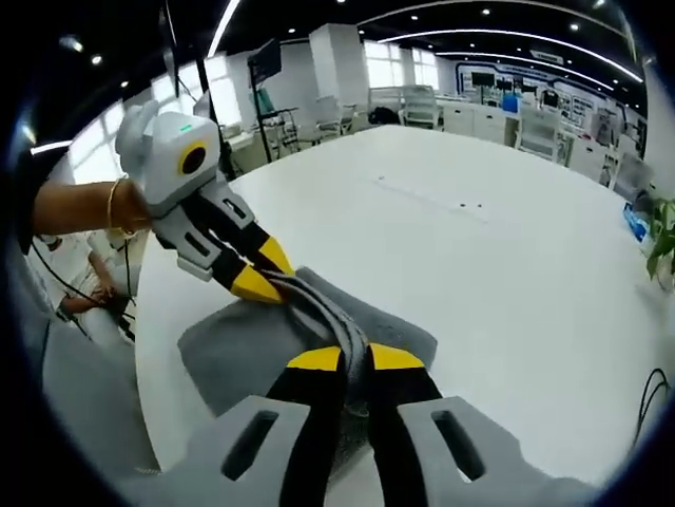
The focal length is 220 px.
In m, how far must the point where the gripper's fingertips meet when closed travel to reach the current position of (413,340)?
0.073

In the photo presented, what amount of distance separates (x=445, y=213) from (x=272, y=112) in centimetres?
185.2

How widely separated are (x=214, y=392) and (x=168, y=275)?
0.327 meters

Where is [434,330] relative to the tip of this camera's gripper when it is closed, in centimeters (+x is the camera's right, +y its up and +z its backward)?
(7.3, -2.7, -7.0)

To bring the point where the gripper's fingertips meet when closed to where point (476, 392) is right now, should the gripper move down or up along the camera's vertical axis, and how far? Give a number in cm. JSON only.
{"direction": "down", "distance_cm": 7.1}

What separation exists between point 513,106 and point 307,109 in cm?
404.1

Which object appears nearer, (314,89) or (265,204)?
(265,204)

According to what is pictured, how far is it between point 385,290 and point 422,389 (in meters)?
0.181

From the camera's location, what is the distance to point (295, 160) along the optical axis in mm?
752

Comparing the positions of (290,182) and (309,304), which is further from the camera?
(290,182)

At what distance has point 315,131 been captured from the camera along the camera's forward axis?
9.738 feet

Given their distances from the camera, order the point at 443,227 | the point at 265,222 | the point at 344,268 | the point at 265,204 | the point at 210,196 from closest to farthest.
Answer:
1. the point at 210,196
2. the point at 344,268
3. the point at 443,227
4. the point at 265,222
5. the point at 265,204

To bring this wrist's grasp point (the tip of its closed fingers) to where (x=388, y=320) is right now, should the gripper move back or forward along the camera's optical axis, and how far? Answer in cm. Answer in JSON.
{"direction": "forward", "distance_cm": 6.7}

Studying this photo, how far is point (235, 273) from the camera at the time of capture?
0.160 meters

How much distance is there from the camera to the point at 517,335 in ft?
0.544

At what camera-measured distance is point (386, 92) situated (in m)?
2.588

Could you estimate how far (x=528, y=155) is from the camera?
1.856 feet

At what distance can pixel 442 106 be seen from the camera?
2197mm

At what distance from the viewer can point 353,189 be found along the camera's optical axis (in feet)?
1.538

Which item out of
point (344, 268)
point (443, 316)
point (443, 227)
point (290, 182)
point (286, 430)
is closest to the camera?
point (286, 430)

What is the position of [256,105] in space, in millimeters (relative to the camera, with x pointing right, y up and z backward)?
(-798, 1227, -1528)

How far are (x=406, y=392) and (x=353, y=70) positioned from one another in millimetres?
4902

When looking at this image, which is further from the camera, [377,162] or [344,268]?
[377,162]

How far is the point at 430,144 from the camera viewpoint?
69.2 cm

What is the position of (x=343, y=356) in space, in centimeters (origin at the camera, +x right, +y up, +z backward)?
(-0.3, -5.5, -10.1)

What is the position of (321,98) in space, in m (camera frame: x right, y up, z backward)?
(-0.462, 2.484, -3.135)

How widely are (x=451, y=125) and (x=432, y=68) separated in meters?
4.736
